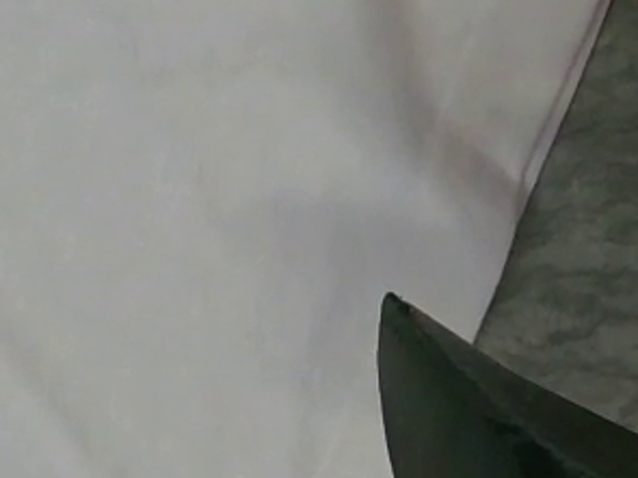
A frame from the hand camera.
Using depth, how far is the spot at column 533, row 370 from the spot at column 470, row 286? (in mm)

30mm

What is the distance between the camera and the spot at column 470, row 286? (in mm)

238mm

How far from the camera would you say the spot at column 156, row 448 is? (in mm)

274mm

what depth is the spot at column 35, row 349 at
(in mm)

269mm

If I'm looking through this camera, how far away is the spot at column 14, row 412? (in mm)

279mm

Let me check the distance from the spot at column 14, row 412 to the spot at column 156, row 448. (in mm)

52mm

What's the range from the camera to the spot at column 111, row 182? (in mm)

246mm

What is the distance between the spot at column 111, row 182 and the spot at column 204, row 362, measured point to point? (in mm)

62mm

